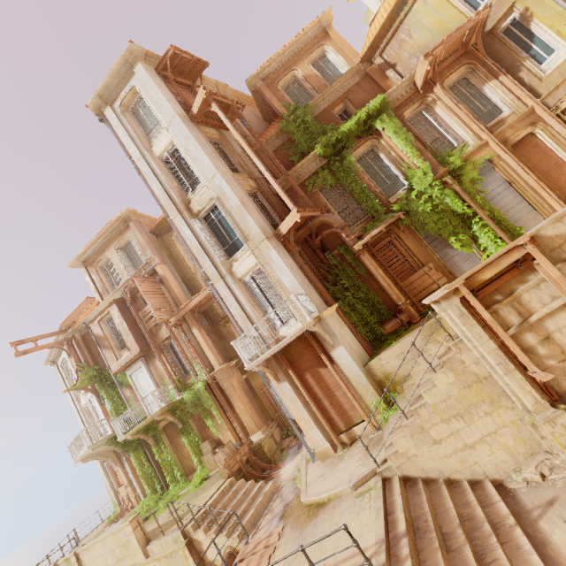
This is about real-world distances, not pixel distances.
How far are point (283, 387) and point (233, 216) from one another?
756 cm

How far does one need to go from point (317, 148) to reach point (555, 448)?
44.2 ft

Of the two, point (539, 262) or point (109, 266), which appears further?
point (109, 266)

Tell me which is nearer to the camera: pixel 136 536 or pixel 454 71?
pixel 136 536

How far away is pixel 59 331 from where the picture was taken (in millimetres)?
19875

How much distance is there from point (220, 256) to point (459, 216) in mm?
10542

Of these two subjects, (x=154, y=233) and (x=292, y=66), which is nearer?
(x=292, y=66)

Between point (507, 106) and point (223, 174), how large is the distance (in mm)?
13022

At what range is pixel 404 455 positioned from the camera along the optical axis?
305 inches

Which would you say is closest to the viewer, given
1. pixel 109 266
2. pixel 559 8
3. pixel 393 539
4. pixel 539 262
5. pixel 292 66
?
pixel 393 539

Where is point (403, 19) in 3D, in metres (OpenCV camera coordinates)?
(6.16, -13.43, 14.45)

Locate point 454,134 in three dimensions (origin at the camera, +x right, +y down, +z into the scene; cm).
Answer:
(783, -678, 1295)

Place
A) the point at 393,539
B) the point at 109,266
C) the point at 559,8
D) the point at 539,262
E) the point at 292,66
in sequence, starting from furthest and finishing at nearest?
the point at 109,266
the point at 292,66
the point at 559,8
the point at 539,262
the point at 393,539

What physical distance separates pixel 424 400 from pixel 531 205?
1019 cm

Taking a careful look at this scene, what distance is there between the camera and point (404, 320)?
11.6 metres

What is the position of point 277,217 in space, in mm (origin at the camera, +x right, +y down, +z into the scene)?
(-289, -3316, 14242)

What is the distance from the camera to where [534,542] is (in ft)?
17.9

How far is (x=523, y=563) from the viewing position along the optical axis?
16.6 feet

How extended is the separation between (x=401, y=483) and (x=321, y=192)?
11971mm

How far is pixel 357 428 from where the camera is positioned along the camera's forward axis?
418 inches

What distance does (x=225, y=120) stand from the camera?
1297cm

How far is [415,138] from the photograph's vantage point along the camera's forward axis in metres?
13.1

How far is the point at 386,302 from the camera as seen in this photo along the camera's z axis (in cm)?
1241
